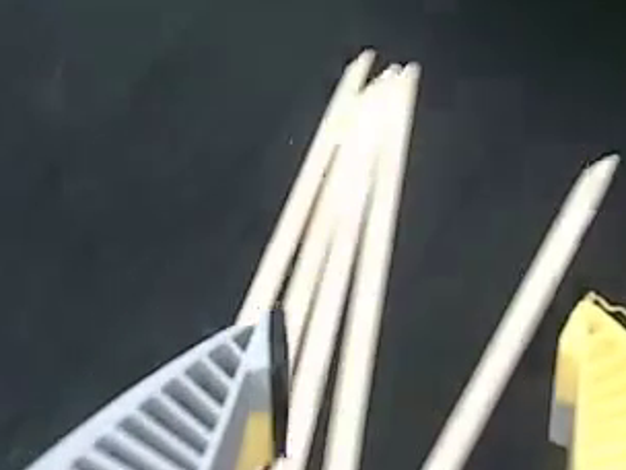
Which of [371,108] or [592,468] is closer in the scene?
[592,468]

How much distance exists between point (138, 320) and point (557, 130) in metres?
0.142

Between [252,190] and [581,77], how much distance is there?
11.6 cm

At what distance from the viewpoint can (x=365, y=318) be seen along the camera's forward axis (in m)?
0.274

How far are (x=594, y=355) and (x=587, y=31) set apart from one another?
212 mm

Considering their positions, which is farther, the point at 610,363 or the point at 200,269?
the point at 200,269

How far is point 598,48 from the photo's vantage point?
0.999 feet

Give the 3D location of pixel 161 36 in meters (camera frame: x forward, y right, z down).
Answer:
(0.277, -0.045, -0.059)

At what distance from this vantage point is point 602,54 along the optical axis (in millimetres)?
304

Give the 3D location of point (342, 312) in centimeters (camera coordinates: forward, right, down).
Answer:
(27.3, 0.9, 2.2)

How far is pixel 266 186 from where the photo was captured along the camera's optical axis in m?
0.274

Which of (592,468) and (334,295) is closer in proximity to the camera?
(592,468)

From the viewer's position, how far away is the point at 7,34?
0.268 metres

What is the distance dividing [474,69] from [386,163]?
0.044 meters

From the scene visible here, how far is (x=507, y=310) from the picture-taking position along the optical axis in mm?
282

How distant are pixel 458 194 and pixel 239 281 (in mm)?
72

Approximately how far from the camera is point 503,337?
0.918ft

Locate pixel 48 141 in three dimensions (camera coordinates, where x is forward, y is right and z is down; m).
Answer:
(0.265, -0.075, -0.027)

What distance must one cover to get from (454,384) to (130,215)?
0.105m

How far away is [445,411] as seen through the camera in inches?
10.77

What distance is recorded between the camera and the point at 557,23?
0.303 m
